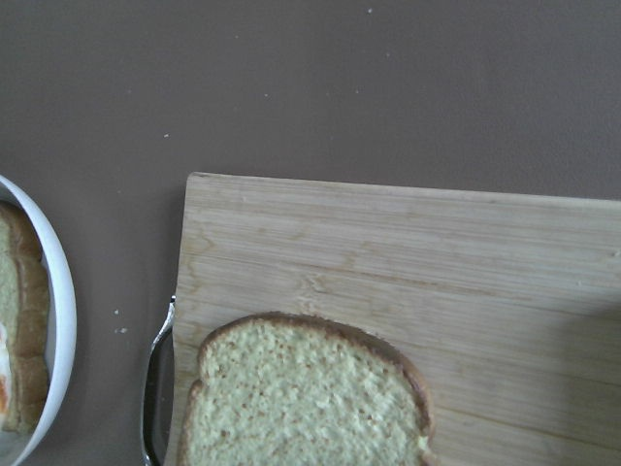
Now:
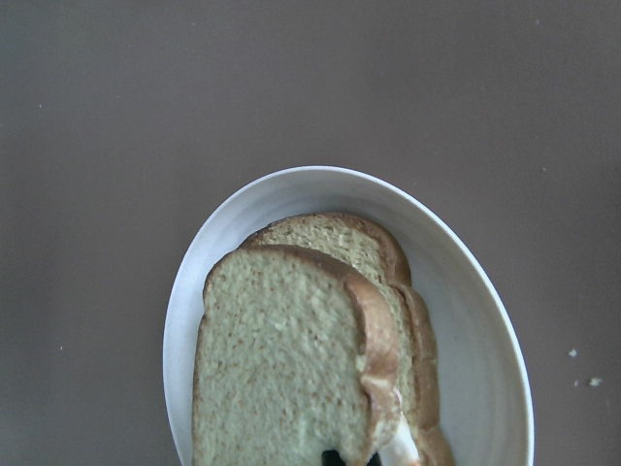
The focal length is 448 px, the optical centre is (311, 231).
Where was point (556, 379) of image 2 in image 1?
[108, 328]
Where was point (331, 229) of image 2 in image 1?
out of view
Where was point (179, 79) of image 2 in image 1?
out of view
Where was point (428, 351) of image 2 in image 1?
[35, 306]
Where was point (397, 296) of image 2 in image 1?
[14, 265]
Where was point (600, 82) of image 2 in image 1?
[150, 141]
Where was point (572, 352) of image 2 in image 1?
[116, 311]
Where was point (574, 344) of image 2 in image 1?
[119, 306]
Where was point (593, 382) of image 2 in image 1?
[124, 331]
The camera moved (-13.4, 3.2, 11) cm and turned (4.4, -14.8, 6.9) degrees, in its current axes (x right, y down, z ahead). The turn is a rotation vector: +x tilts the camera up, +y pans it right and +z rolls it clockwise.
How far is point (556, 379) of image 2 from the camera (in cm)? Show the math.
In image 1: (108, 328)
Lens distortion: small
Corrected for the turn = (108, 328) rotated by (-4.4, 14.8, -6.9) degrees = (247, 372)
Disparity in x = 247 − 556 = -309 px
Pixels from centre = 247 − 311 = -64 px
Depth = (focal length × move right − pixels from centre × move ahead) / disparity = (448 × (-13.4) − (-64) × 11) / (-309) = (-6003.2 − (-704)) / (-309) = -5299.2 / (-309) = 17.1 cm
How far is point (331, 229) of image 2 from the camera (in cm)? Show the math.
In image 1: out of view, so can't triangulate
Depth by eye ≈ 21.1 cm
